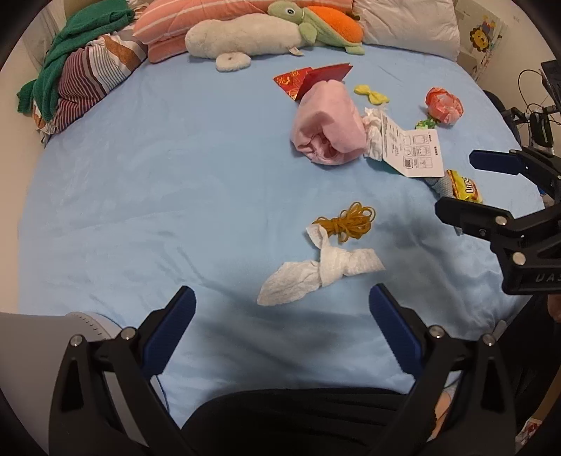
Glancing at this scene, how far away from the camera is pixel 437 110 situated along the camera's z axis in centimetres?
28.7

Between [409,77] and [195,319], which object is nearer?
[195,319]

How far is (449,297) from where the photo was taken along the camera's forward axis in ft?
0.736

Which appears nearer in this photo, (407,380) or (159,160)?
(407,380)

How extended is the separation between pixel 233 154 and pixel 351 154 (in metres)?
0.167

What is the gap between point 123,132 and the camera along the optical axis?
33.8 centimetres

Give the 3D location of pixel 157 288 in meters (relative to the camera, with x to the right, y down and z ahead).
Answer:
(-0.166, 0.081, 0.245)

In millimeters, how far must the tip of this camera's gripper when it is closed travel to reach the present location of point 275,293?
102

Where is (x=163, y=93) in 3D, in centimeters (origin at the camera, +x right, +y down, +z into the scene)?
(-26.9, -30.7, 36.5)

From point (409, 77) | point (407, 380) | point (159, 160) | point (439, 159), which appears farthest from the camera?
point (409, 77)

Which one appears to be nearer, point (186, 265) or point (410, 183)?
point (186, 265)

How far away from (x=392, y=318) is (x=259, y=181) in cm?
23.7

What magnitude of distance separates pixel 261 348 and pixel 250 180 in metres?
0.212

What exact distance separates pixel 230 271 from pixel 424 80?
0.622 m

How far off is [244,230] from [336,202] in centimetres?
12.1

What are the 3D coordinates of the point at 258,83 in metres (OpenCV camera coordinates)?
(-0.044, -0.277, 0.346)

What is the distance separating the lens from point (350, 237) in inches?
10.04

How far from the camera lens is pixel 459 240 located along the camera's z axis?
247 millimetres

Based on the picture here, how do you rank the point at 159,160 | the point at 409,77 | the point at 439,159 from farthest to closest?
1. the point at 409,77
2. the point at 159,160
3. the point at 439,159

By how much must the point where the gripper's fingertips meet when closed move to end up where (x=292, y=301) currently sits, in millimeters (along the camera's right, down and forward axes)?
(12, 49, 103)

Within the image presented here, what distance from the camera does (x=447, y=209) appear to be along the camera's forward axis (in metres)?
0.102

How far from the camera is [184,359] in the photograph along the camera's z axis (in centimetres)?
21.7

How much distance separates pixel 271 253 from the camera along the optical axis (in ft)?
0.831

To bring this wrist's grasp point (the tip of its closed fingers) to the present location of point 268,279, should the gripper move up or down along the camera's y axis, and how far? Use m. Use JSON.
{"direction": "down", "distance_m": 0.022}

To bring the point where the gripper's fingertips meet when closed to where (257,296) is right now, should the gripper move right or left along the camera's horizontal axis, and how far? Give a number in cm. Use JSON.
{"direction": "left", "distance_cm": 2.8}

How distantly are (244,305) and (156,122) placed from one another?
37.2 centimetres

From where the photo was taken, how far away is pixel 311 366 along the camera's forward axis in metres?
0.213
